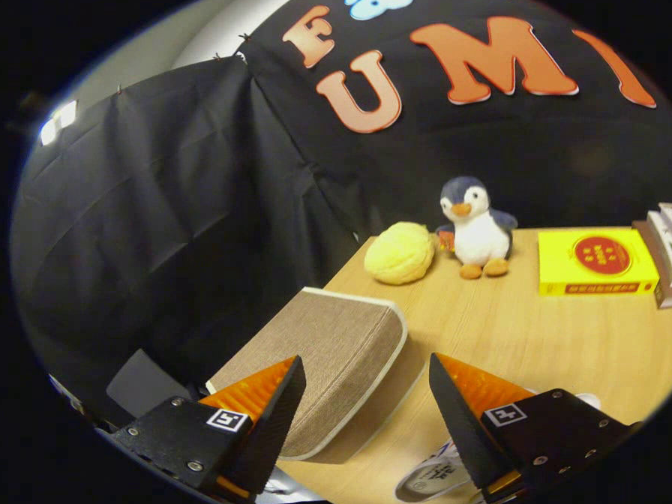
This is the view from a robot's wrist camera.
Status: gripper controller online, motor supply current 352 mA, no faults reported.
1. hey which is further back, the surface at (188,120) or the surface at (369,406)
The surface at (188,120)
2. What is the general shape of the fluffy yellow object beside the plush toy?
Rounded, like a ball
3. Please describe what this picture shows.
A two-fingered gripper with orange and black parts is positioned over a table holding a tan fabric-covered object, a fluffy yellow item, a plush penguin and a yellow box, with large letters mounted on a black backdrop behind.
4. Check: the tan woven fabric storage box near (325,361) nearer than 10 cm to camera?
No
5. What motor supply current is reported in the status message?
352 mA
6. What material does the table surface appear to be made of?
Light-coloured wood
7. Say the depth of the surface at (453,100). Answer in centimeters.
47.6 cm
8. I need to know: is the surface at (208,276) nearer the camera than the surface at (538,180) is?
No
